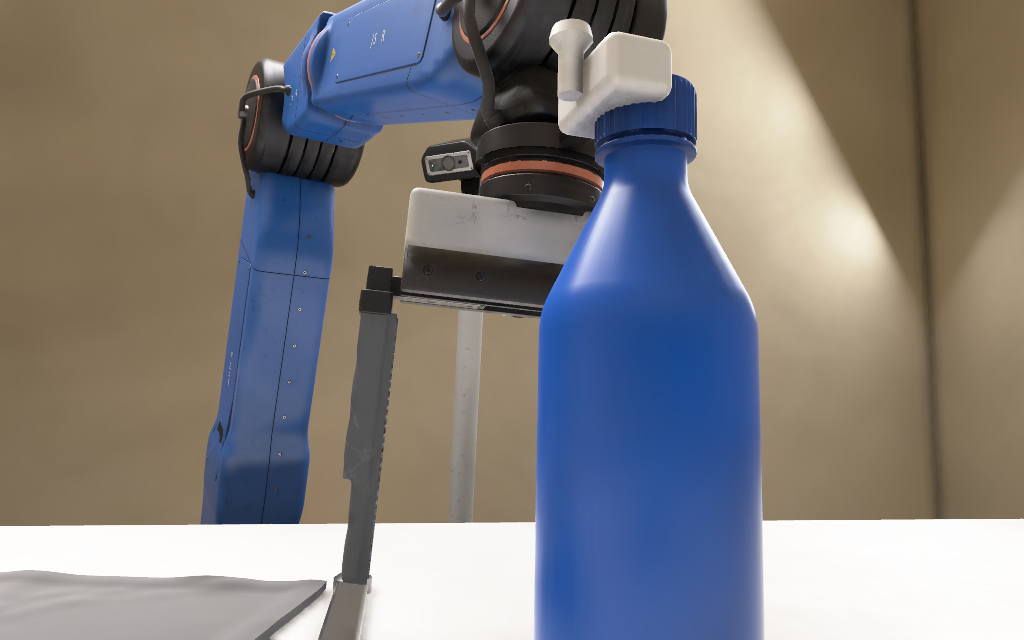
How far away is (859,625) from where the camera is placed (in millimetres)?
362

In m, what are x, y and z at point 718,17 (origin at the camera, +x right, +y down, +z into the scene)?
(0.574, -0.841, 1.946)

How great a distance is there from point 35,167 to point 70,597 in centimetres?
157.0

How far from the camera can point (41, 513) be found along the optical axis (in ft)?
4.96

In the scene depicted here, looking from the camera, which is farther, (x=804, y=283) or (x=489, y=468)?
(x=804, y=283)

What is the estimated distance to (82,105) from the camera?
5.329 feet

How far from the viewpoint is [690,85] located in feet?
0.71

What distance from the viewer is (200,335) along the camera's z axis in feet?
5.29

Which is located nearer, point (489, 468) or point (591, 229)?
point (591, 229)

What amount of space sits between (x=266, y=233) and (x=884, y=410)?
1.75m

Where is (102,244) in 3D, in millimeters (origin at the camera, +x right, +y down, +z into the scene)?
(-934, -172, 1597)

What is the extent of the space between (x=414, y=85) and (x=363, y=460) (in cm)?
24.1

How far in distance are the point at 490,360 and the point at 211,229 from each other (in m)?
0.73

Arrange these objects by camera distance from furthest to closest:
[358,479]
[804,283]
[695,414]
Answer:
1. [804,283]
2. [358,479]
3. [695,414]

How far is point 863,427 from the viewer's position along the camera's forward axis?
1878 millimetres

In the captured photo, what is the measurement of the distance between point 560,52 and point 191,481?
5.265 feet

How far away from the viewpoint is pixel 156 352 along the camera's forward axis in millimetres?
1590

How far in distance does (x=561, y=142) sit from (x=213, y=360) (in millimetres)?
1483

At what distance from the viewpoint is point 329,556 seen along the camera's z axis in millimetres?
497

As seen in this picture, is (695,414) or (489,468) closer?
(695,414)

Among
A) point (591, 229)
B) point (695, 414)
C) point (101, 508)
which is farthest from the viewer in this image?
point (101, 508)

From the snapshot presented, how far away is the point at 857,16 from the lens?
2.03 metres

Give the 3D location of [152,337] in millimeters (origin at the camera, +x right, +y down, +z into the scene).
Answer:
(-818, 40, 1593)
